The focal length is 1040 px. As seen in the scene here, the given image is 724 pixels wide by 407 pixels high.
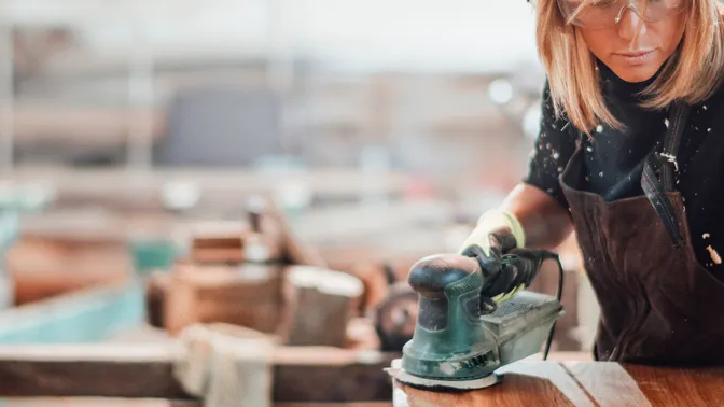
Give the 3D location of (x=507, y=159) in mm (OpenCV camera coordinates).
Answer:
(1102, -330, 7839)

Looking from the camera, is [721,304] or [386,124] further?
[386,124]

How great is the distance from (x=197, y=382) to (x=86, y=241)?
461 centimetres

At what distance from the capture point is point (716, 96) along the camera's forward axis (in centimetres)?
154

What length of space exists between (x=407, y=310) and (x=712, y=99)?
1494 mm

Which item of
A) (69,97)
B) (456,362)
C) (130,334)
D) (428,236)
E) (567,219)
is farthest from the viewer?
(69,97)

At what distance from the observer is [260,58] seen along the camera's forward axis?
25.1 feet

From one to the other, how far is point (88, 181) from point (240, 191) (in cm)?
112

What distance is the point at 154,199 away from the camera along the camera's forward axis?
7616 millimetres

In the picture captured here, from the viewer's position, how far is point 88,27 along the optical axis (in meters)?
7.54

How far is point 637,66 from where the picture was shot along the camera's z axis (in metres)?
1.55

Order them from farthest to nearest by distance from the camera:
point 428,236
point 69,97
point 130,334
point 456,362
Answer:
point 69,97
point 428,236
point 130,334
point 456,362

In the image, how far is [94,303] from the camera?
5.40 meters

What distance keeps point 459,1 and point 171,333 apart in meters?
4.72

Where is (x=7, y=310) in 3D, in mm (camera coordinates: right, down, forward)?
(-1931, 582, 5688)

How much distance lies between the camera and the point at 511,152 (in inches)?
308

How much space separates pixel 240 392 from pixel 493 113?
17.5ft

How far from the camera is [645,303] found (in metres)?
1.77

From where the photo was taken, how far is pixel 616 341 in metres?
1.86

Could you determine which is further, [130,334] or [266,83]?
[266,83]

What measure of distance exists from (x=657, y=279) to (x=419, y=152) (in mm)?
6131

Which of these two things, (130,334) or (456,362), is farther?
(130,334)

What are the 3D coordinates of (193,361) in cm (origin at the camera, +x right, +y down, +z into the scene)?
(-44, 41, 275)
